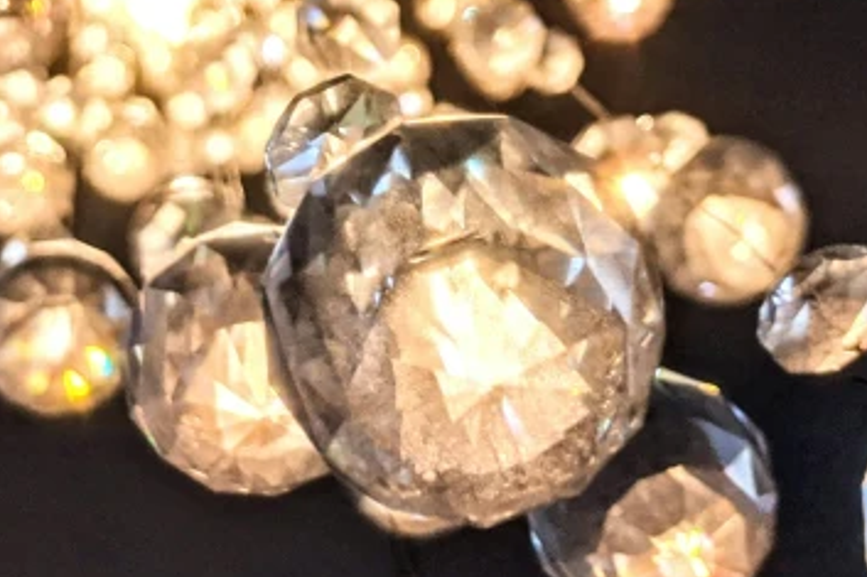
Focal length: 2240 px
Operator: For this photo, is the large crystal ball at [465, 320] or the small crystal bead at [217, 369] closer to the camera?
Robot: the large crystal ball
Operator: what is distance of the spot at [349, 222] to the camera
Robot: 21.4 cm
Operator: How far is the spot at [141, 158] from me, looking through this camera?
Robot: 28.6 cm
